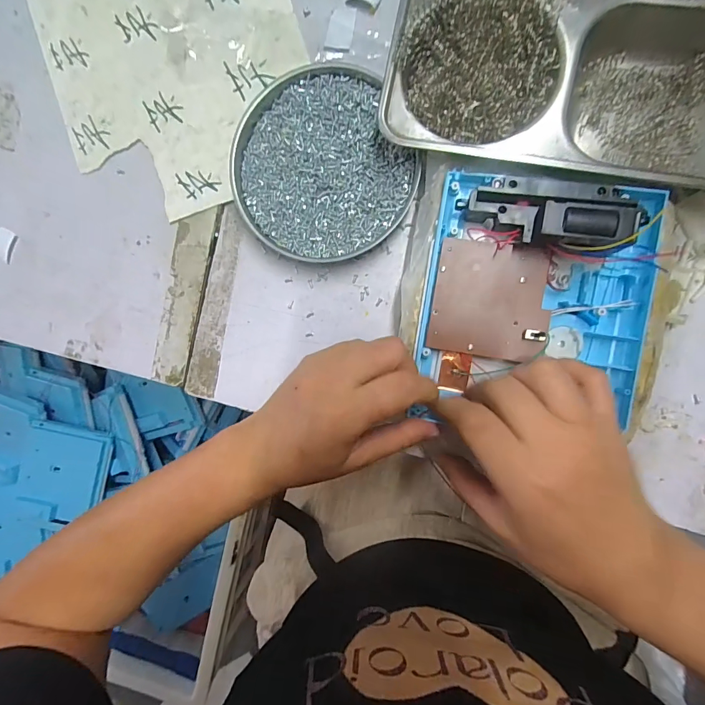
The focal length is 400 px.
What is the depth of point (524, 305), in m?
0.225
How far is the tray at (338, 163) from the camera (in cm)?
29.7
